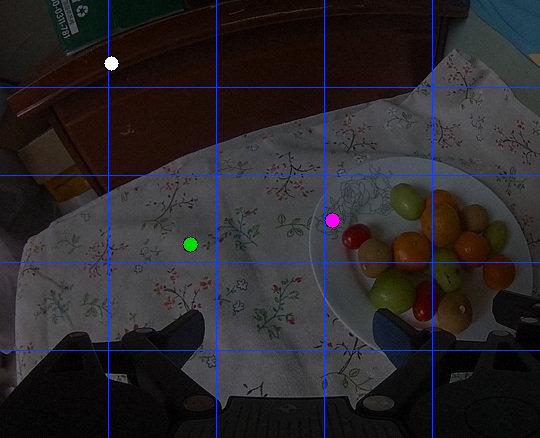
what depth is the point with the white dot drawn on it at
~206 millimeters
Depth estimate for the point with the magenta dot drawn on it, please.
~251 millimeters
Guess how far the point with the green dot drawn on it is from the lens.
~265 millimeters
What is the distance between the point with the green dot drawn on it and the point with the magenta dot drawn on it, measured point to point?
~124 millimeters
